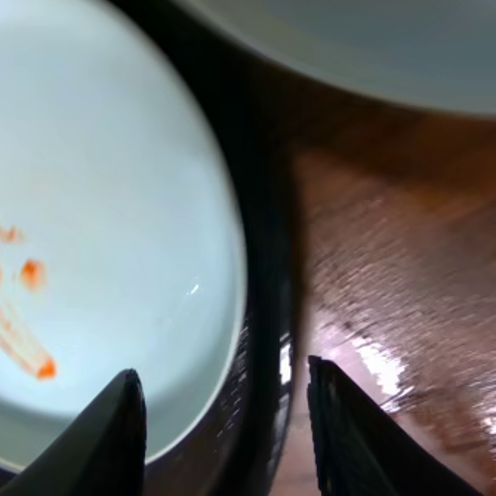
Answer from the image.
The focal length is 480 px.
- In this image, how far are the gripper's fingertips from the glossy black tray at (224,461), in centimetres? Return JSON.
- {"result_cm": 10.0}
